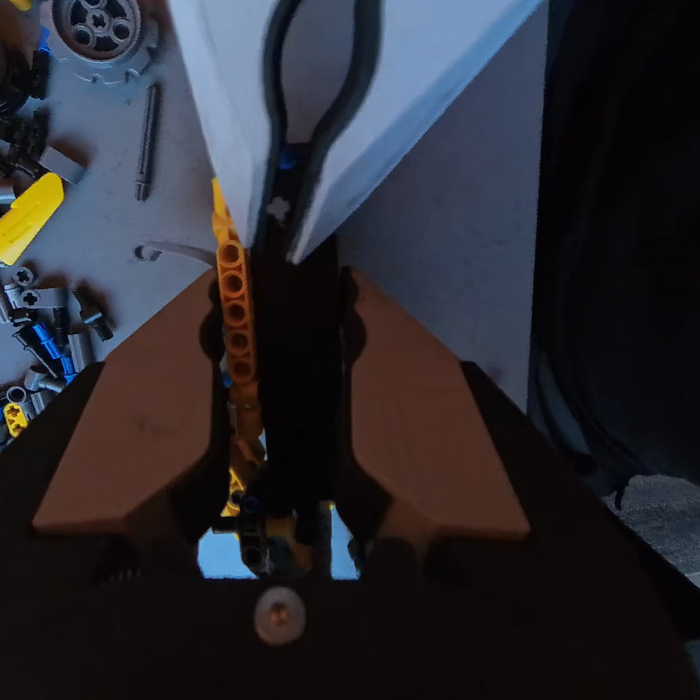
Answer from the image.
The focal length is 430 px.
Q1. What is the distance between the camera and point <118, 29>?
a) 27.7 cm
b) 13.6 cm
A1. b)

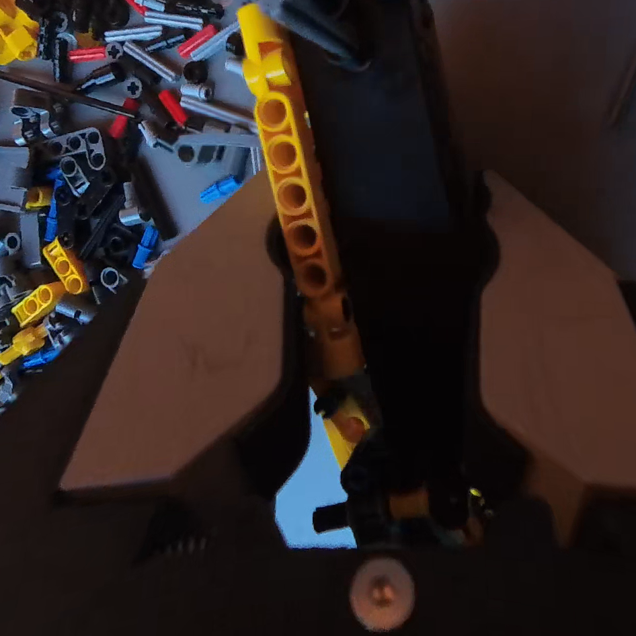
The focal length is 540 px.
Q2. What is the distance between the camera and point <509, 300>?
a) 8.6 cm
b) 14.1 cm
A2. a)

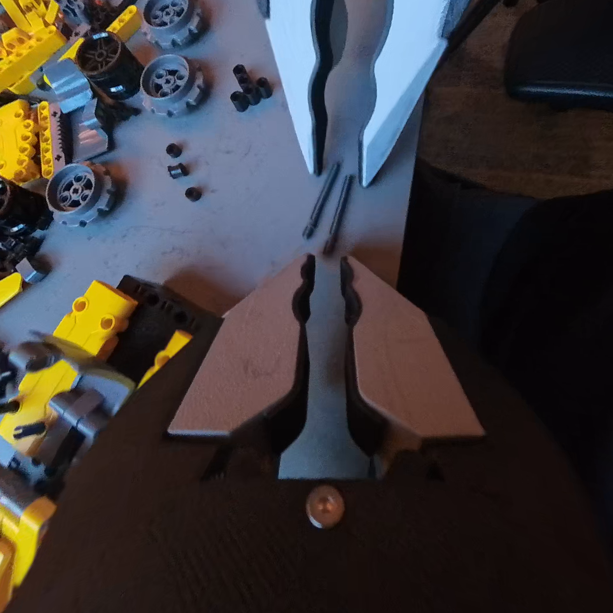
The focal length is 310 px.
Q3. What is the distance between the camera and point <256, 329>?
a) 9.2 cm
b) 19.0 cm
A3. a)

